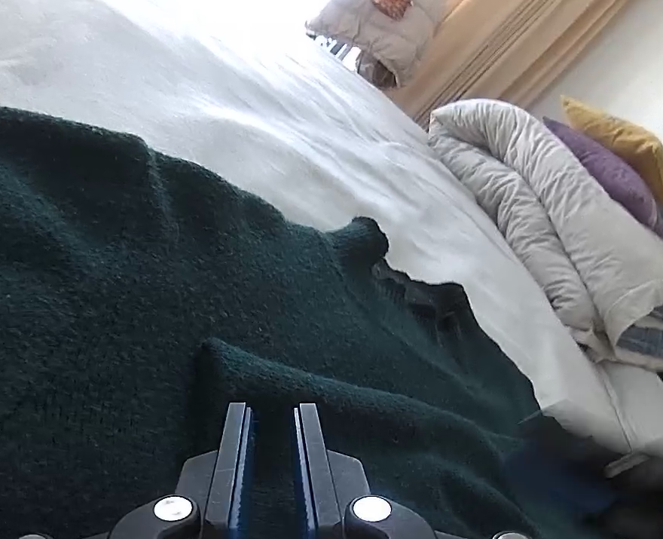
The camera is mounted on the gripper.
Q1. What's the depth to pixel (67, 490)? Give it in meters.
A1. 0.086 m.

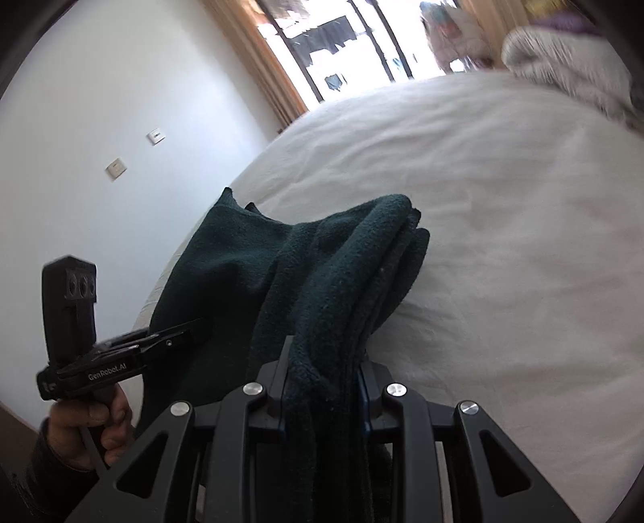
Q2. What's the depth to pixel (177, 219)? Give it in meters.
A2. 1.164 m.

